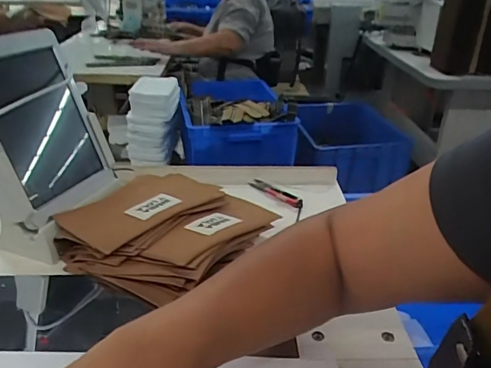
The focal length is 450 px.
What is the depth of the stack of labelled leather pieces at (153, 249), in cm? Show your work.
Edges: (54, 219), (279, 216)
Physical size: about 26.9 cm
Apparent size = sqrt((279 - 54)^2 + (219 - 216)^2) = 225 px
Depth = focal length * physical size / apparent size = 450 * 26.9 / 225 = 53.8 cm
